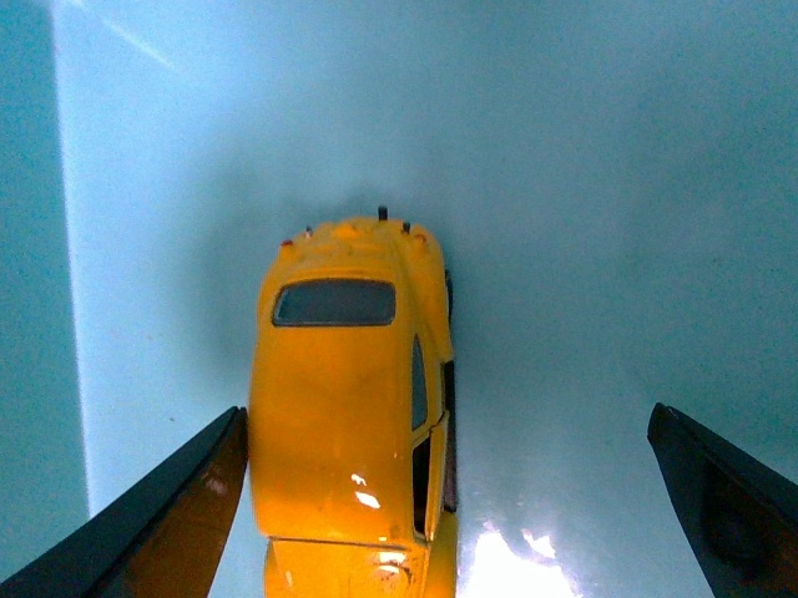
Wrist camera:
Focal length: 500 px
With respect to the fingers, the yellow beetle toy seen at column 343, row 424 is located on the left.
